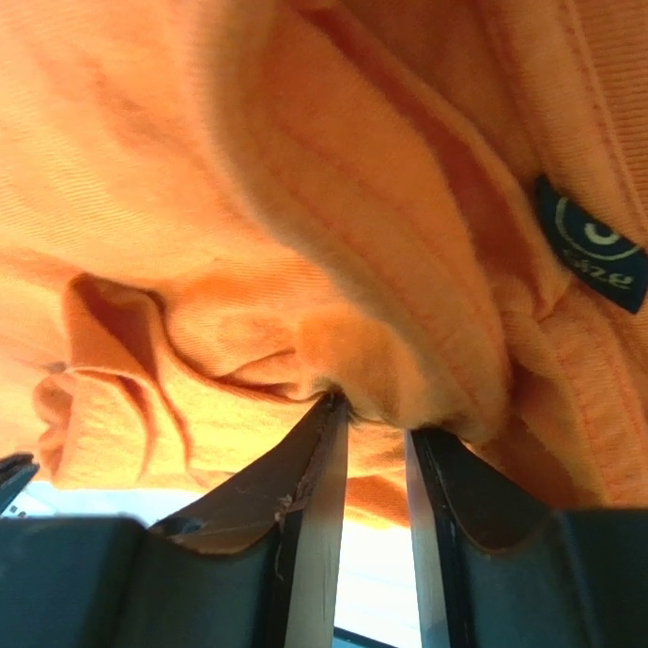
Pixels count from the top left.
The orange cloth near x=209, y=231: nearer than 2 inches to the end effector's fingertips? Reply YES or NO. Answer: NO.
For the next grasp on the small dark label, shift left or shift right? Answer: Right.
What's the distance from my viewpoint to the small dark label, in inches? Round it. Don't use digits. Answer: Three inches.
